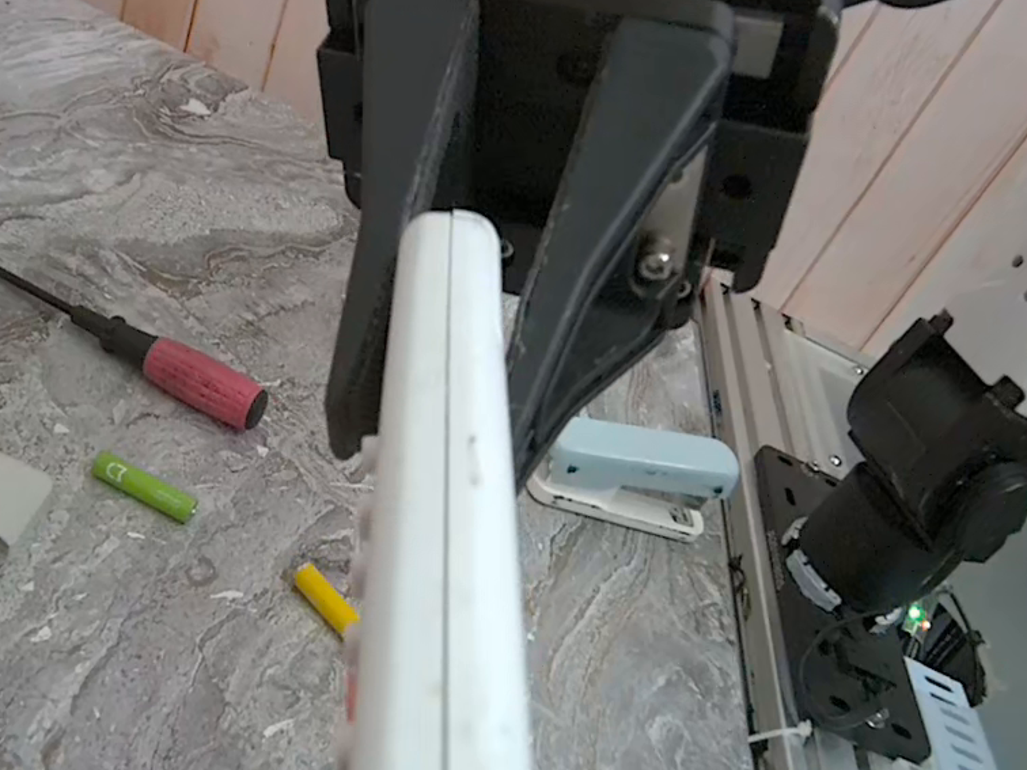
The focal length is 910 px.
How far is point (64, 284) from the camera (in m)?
0.444
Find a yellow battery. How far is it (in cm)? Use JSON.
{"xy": [325, 600], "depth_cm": 36.4}
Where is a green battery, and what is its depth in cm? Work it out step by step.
Pixel: (144, 489)
Endpoints: (92, 460), (193, 514)
Size in the image = sqrt((193 - 92)**2 + (514 - 460)**2) = 115 px
Real size ~ 4.5 cm
Distance from the camera = focal length * real size / size in the image = 910 * 4.5 / 115 = 35.6 cm
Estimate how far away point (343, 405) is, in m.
0.148
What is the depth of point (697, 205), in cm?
19.4
